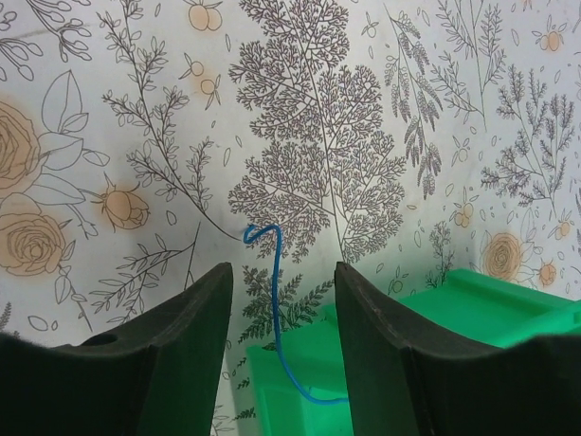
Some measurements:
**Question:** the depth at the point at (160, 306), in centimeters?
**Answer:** Looks like 9.5 cm.

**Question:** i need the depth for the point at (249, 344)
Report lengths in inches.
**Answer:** Somewhere near 7.7 in.

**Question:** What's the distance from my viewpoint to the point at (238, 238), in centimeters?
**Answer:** Looks like 18.6 cm.

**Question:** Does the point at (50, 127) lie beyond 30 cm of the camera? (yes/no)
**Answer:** no

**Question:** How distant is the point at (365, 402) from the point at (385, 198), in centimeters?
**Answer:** 14.6 cm

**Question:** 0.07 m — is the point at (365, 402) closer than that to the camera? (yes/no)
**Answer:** no

